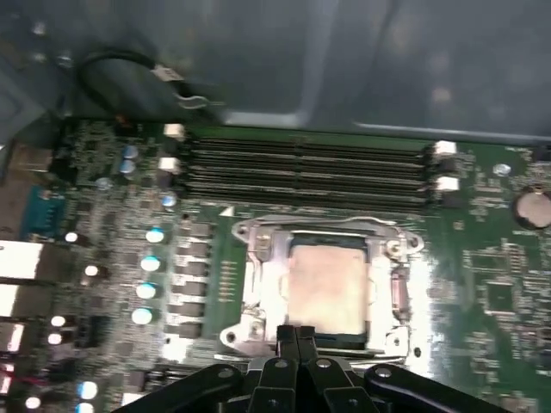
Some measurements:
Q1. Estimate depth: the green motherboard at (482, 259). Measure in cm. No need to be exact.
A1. Approx. 18 centimetres

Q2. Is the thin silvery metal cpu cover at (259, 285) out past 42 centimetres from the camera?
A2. Nope

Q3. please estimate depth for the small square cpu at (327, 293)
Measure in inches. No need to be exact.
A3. Approx. 7 inches

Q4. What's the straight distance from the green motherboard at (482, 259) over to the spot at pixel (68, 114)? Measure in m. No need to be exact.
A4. Approx. 0.25 metres

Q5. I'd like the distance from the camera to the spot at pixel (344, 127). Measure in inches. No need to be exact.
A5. Approx. 8 inches

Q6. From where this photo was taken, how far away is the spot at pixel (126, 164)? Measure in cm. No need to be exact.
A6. Approx. 19 centimetres

